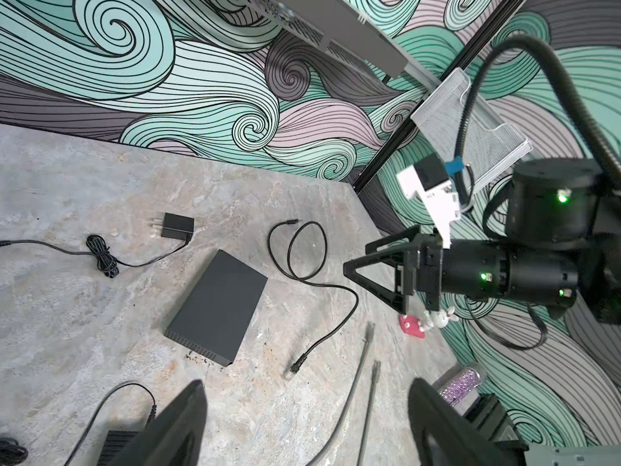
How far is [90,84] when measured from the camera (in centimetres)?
46.3

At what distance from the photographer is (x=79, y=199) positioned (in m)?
0.419

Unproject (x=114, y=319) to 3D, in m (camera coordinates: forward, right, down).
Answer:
(0.348, -0.266, 0.110)

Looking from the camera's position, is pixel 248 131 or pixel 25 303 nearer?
pixel 25 303

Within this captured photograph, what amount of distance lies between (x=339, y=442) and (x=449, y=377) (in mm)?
382

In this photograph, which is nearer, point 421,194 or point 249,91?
point 421,194

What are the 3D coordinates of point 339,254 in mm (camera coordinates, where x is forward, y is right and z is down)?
(699, 77, 55)

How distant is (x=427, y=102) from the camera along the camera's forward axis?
74.5 cm

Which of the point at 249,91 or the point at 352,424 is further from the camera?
the point at 249,91

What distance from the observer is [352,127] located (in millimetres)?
813

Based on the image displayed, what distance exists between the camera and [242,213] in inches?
23.40

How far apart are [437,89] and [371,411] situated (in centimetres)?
75.8

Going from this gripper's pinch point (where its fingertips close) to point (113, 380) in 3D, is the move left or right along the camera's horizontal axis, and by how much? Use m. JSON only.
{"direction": "left", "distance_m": 0.238}

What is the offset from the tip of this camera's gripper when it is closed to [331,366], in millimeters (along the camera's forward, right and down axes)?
(390, 41, 180)

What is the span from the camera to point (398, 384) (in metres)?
0.542

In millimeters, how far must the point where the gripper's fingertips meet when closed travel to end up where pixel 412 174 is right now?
243

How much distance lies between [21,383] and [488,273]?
49.4cm

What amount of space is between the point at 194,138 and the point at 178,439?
0.652m

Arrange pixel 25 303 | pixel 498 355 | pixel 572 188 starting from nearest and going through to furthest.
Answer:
pixel 572 188
pixel 25 303
pixel 498 355

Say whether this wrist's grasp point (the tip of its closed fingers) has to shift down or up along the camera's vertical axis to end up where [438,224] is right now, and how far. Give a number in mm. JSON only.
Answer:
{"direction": "up", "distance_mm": 61}

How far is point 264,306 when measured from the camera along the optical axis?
483 mm

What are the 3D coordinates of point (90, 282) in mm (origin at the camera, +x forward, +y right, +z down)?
(359, -308, 64)

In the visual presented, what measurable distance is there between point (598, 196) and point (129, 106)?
27.04 inches

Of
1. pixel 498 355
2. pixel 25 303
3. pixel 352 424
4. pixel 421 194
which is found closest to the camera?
pixel 421 194

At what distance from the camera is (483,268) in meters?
0.255

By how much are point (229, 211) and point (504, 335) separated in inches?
29.88

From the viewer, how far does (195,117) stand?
0.587 meters
